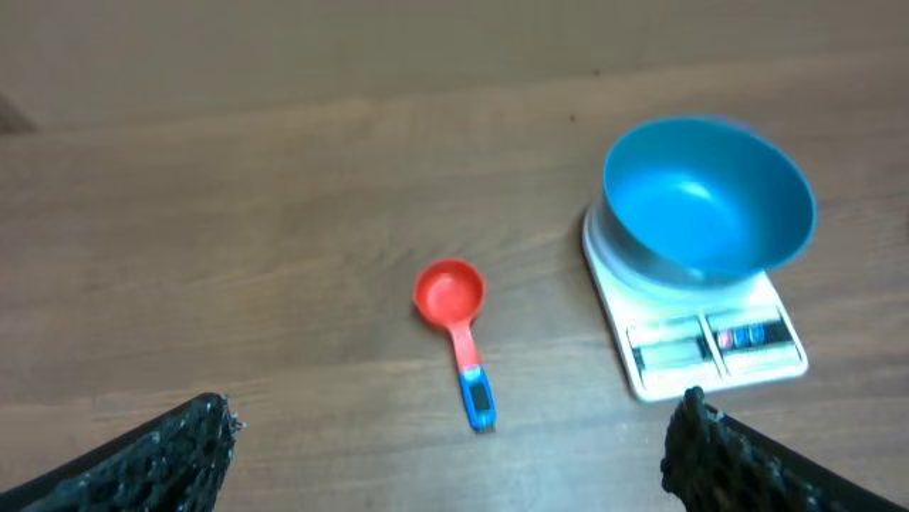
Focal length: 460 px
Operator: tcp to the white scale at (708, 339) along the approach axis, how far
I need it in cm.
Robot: 26 cm
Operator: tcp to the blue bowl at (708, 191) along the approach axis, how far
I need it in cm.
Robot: 36 cm
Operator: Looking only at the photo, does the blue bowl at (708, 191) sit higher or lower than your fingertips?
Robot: higher
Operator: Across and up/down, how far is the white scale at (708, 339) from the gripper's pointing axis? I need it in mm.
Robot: right: 218 mm, then down: 167 mm
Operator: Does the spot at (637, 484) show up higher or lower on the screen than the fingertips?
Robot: lower
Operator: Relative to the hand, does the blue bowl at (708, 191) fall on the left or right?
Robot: right
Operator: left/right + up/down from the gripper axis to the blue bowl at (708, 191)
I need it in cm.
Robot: right: 25 cm, then down: 7 cm
